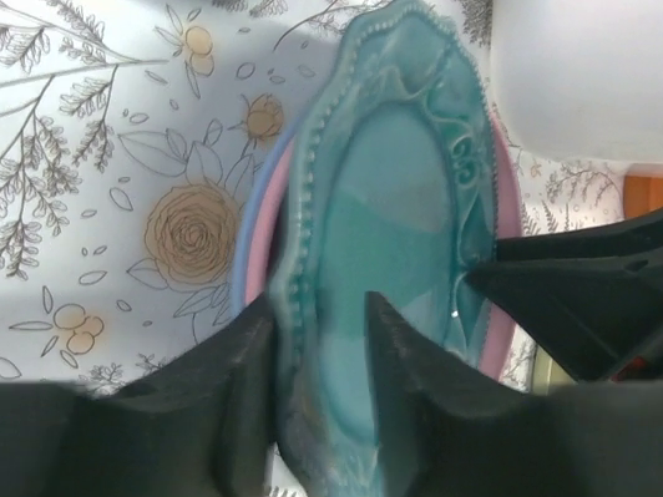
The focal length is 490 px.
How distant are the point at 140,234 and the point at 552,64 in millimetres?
230

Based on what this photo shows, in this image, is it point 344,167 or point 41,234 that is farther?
point 344,167

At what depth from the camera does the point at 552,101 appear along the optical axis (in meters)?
0.272

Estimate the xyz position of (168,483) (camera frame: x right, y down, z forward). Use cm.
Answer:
(-1.8, 2.6, 5.5)

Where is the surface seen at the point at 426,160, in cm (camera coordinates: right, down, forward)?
(4.3, -4.0, 22.2)

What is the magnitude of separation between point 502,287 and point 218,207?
15.0cm

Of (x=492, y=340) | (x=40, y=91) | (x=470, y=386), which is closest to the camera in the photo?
(x=470, y=386)

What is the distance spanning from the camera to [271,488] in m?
0.222

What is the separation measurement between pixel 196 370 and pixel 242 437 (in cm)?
1.4

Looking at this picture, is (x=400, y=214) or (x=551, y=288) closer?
(x=400, y=214)

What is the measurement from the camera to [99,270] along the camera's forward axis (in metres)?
0.163

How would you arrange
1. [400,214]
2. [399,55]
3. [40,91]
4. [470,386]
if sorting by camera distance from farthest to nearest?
1. [400,214]
2. [399,55]
3. [40,91]
4. [470,386]

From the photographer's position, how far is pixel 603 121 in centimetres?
25.6

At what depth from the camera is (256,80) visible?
0.643 ft

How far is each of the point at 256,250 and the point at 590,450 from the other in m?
0.119

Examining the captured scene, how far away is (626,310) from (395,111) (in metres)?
0.138

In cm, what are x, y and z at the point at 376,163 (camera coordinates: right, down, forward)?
(1.8, -3.4, 19.7)

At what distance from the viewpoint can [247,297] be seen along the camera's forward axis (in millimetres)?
144

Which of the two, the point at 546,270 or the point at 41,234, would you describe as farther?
the point at 546,270

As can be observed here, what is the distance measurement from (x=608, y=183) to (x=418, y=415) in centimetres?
46.8

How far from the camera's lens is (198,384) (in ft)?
0.253

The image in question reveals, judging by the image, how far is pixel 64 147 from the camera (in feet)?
0.500

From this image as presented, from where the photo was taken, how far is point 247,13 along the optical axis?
190 mm
